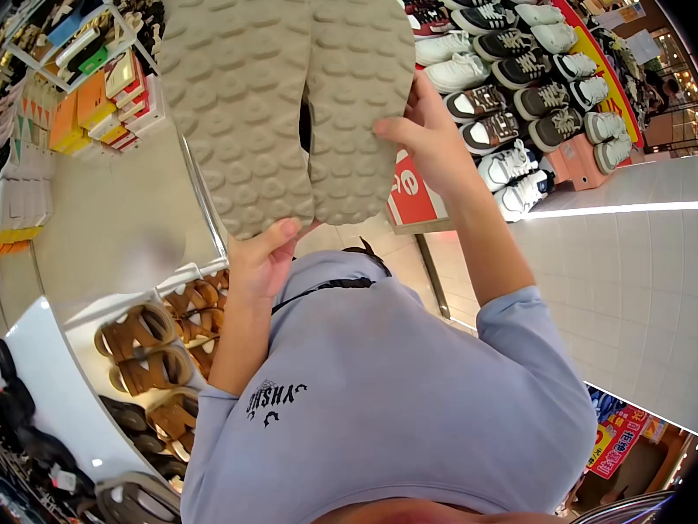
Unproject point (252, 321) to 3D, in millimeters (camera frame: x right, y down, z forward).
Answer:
(-110, 69, 289)

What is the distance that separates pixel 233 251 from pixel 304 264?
0.220m

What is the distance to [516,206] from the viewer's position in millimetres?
648

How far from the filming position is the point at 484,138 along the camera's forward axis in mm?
635

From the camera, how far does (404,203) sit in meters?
1.201

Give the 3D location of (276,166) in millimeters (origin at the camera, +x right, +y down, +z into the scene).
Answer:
(-57, -76, 199)

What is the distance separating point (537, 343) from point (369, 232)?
51.80 inches

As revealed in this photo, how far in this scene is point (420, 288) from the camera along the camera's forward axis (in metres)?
1.683

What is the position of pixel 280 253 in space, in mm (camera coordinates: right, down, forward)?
(-76, -9, 293)

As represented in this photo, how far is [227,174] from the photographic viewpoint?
0.630ft

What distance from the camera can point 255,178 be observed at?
203 mm

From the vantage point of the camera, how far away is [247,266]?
253mm

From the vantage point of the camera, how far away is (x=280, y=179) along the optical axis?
211 millimetres

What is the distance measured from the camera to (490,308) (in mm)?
306

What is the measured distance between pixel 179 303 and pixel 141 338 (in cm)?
32.8

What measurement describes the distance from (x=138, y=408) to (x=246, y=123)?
782mm
